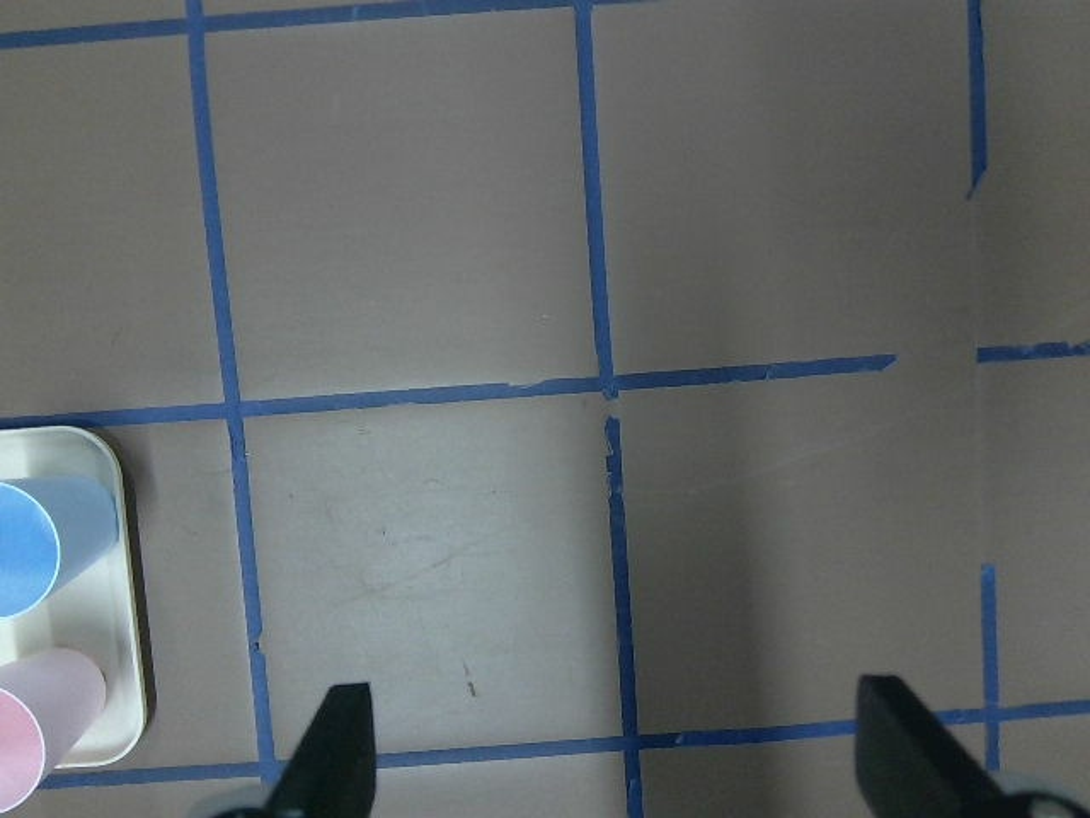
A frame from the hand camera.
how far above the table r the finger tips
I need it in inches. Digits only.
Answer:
13.8
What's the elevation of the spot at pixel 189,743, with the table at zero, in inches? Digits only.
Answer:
0.0
